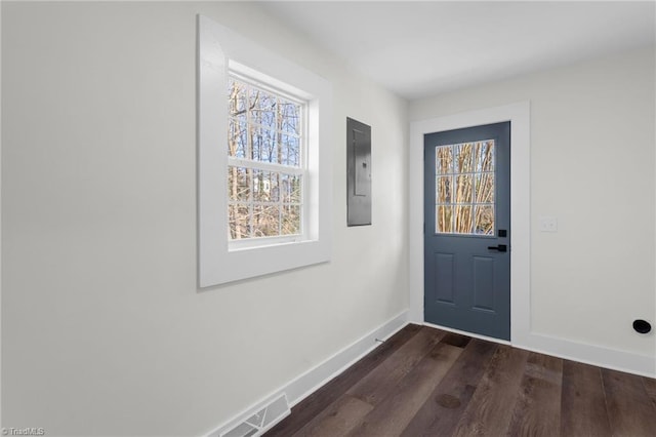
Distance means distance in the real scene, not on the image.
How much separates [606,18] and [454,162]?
4.82 feet

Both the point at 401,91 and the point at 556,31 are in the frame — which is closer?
the point at 556,31

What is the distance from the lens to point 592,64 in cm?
252

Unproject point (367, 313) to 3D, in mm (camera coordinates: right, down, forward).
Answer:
(349, 839, 2822)

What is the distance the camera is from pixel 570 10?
6.19 ft

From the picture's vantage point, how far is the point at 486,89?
2984 millimetres

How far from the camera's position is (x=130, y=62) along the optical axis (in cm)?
132

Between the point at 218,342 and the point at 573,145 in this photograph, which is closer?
the point at 218,342

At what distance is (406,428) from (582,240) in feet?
6.72

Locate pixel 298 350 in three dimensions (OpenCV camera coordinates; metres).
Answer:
(-0.19, 0.88, 2.12)

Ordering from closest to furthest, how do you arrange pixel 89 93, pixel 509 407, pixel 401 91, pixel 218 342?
pixel 89 93 < pixel 218 342 < pixel 509 407 < pixel 401 91

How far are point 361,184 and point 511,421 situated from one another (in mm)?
1880

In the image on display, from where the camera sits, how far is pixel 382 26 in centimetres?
204

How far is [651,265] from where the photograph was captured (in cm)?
233

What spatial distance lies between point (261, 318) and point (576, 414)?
1963mm

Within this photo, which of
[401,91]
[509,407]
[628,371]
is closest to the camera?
[509,407]

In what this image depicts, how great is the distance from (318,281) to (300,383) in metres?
0.67

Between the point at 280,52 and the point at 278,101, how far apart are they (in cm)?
29

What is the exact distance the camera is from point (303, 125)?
89.6 inches

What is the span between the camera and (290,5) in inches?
72.9

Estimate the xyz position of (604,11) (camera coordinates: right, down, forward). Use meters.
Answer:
(1.65, -1.23, 1.90)

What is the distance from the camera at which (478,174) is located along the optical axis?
3.07 m

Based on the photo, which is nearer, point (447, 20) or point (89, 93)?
point (89, 93)
